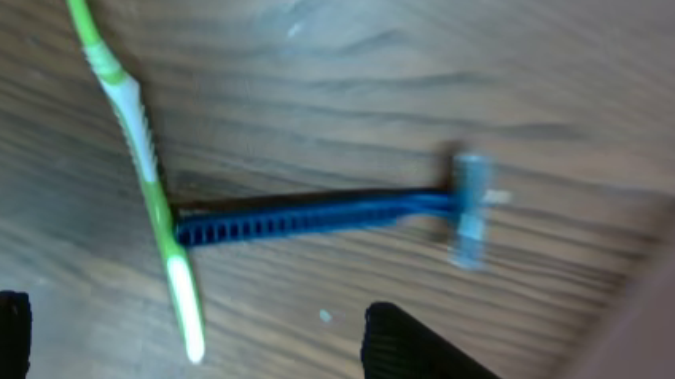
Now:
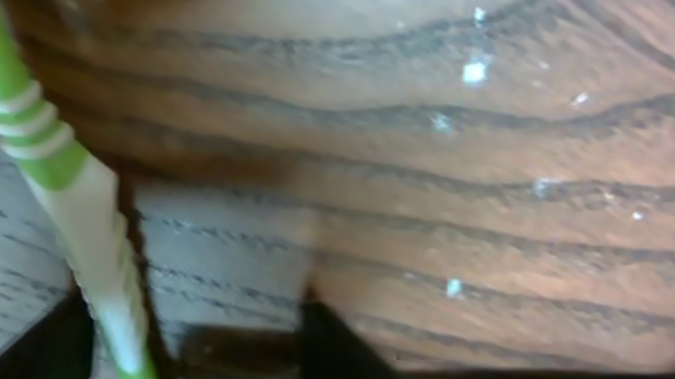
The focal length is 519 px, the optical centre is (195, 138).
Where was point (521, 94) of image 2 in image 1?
[321, 38]
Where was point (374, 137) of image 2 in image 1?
[260, 62]
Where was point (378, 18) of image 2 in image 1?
[253, 8]
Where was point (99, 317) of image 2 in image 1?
[141, 158]
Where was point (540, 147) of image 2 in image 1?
[336, 62]
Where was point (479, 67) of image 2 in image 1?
[300, 27]
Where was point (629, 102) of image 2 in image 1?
[369, 39]
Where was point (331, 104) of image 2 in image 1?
[239, 48]
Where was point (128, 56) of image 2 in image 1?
[150, 31]
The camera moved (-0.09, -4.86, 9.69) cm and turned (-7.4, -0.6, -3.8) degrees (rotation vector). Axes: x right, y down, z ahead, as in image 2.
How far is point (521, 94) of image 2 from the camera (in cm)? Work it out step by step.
Same point in image 1: (321, 38)
Lens distortion: small
Without the rotation = (321, 38) rotated by (7.4, 0.6, 3.8) degrees = (340, -25)
Parallax in x = 340 - 521 = -181 px
Pixels from centre = 340 - 195 = 145 px
Depth = (focal length * move right - pixels from centre * move ahead) / parallax = (519 * (-0.09) - 145 * 9.69) / (-181) = (-46.71 - 1405.05) / (-181) = -1451.76 / (-181) = 8.0 cm
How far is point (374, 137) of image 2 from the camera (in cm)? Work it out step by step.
Same point in image 1: (260, 62)
Lens distortion: small
Without the rotation = (260, 62) rotated by (7.4, 0.6, 3.8) degrees = (275, -3)
Parallax in y = -3 - 137 = -140 px
Pixels from centre = -3 - 138 = -141 px
Depth = (focal length * move down - pixels from centre * move ahead) / parallax = (519 * (-4.86) - (-141) * 9.69) / (-140) = (-2522.34 - (-1366.29)) / (-140) = -1156.05 / (-140) = 8.3 cm
